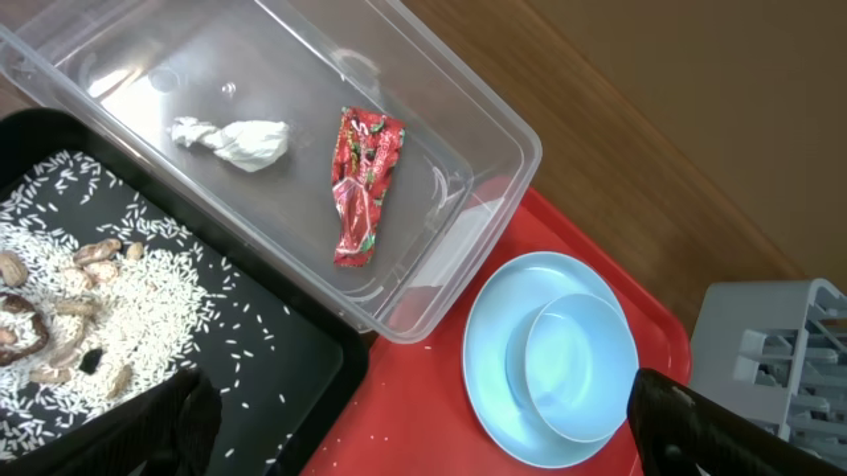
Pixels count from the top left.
Lining the jaws up with the red tray @ (406, 430) requires a translation of one inch left and eight inches down.
Measured at the fingertips, my distance to the black tray @ (312, 369) is ten inches.
